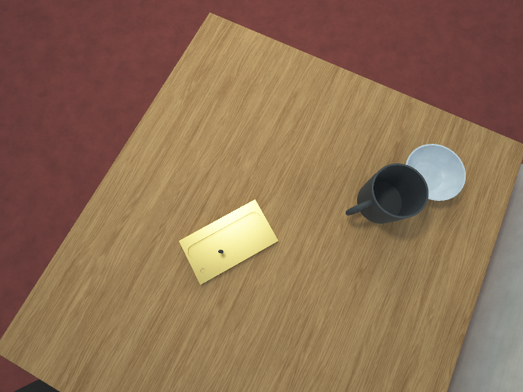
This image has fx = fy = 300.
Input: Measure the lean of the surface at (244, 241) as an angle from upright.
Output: 90°
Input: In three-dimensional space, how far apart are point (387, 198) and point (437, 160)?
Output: 0.132m
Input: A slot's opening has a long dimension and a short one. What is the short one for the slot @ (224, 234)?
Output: 0.026m
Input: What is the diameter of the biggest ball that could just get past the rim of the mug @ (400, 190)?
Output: 0.088m
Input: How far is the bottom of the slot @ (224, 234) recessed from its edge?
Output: 0.004m
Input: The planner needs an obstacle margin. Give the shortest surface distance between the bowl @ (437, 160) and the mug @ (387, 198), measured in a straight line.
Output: 0.009m
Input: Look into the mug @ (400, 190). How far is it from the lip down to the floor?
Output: 0.087m
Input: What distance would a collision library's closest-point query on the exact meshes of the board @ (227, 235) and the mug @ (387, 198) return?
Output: 0.133m
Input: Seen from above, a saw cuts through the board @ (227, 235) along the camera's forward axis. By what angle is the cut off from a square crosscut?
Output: 29°
